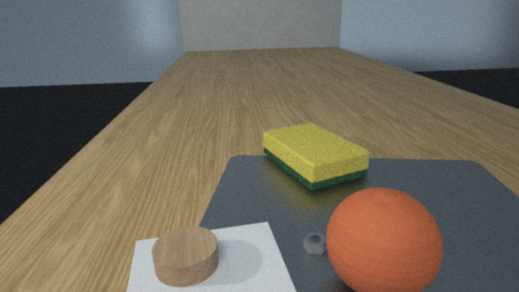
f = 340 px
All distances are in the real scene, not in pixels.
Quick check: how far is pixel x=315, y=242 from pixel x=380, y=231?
around 7.5cm
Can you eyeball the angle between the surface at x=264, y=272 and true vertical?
around 90°
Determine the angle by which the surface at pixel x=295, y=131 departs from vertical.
around 90°
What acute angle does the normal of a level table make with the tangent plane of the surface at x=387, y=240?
around 40°
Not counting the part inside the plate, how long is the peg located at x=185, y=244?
around 1.3cm
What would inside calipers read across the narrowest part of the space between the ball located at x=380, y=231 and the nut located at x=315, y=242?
around 1.3cm
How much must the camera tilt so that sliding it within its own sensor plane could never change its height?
around 68°
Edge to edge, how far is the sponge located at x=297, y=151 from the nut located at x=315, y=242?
around 6.7cm
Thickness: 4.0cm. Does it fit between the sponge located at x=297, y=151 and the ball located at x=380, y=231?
yes
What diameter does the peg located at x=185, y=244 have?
around 3.6cm
